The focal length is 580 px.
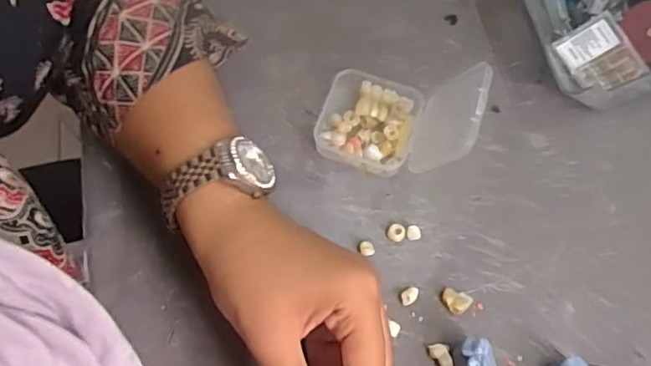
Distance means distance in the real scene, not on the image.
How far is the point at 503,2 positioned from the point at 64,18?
0.893ft

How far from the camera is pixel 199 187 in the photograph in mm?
271

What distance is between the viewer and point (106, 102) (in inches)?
11.66

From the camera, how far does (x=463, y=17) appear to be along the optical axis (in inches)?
15.27

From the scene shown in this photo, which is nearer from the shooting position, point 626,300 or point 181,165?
point 181,165

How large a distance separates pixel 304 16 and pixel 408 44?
0.234ft

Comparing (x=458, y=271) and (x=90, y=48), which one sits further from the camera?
(x=458, y=271)

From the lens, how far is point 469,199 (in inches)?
13.49

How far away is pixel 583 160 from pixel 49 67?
1.006 ft

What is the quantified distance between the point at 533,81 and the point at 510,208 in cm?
8.8

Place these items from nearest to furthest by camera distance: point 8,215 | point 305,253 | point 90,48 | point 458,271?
point 8,215, point 305,253, point 90,48, point 458,271

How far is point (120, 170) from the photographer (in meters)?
0.34

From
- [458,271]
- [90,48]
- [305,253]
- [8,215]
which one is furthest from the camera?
[458,271]

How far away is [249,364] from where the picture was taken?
0.30 metres

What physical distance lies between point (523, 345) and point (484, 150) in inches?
4.51

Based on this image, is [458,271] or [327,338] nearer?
[327,338]

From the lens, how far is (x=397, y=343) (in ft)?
1.02

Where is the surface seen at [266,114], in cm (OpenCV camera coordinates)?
(-3.6, -4.2, 35.7)

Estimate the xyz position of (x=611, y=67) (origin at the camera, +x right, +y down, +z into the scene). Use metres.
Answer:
(0.163, -0.066, 0.332)

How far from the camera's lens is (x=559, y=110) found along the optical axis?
0.36 meters

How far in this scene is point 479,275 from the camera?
32.7 cm

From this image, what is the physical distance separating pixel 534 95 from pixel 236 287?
0.748 feet

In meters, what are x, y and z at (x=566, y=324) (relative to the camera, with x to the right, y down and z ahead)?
(0.131, 0.077, 0.317)
